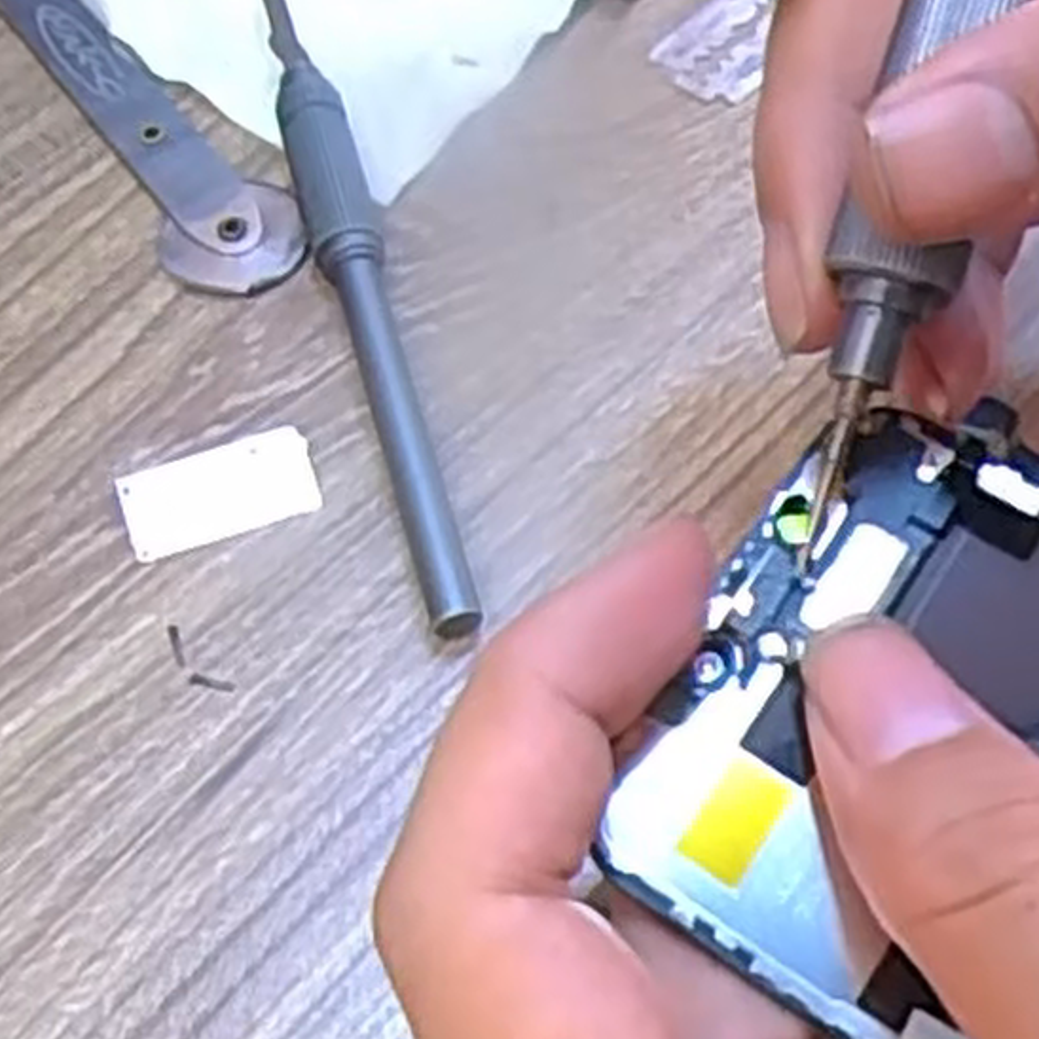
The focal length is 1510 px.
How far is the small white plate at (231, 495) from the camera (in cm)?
24.7
